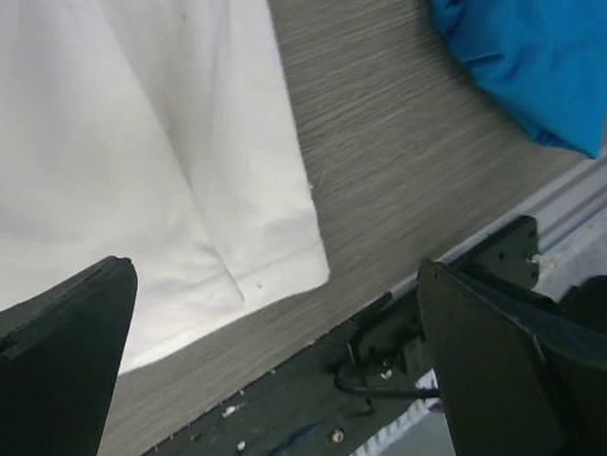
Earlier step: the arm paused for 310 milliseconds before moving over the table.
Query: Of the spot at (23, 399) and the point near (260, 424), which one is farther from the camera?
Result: The point near (260, 424), I'd say.
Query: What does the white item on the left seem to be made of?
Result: Fabric.
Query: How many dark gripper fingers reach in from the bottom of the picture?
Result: There are two gripper fingers.
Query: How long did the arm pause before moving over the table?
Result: It paused for 310 milliseconds.
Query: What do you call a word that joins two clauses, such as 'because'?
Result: It is called a conjunction.
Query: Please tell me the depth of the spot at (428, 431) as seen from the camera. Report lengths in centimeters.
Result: Close to 40.4 cm.
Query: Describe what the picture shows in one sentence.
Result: A gripper's two dark fingers are over a grey wood-grain surface with a white cloth on the left, a blue cloth at the upper right, and dark mechanical parts along the surface's edge.
